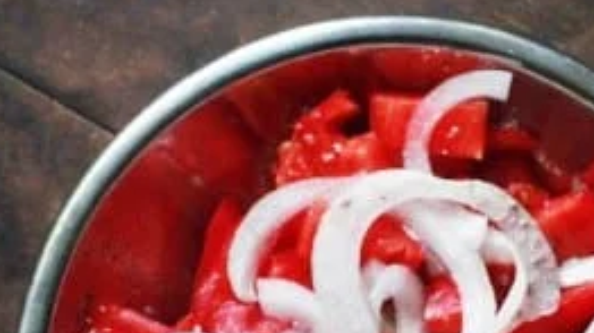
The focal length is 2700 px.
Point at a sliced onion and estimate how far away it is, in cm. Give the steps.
Pixel: (397, 195)
Edges: (316, 245), (552, 252)
Apparent size = √((552 − 316)² + (252 − 245)²) = 236 px
Actual size ≈ 5.4 cm
Depth = focal length × actual size ÷ apparent size = 2700 × 5.4 ÷ 236 = 61.8 cm
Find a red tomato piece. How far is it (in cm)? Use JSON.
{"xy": [588, 309], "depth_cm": 63.6}
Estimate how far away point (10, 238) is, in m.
0.68
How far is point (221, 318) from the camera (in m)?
0.63
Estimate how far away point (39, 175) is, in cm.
67.9
